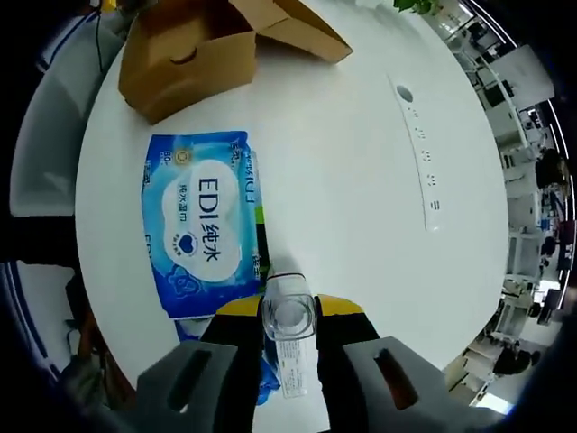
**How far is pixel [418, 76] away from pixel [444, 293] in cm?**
46.7

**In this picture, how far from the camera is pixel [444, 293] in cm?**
24.6

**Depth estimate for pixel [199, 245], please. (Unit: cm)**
15.2

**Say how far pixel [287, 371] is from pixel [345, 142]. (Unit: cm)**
27.1

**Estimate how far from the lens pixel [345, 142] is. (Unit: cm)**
22.5

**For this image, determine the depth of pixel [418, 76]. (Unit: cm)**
27.1

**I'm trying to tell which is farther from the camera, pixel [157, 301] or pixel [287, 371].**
pixel [157, 301]

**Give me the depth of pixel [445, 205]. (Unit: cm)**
25.2

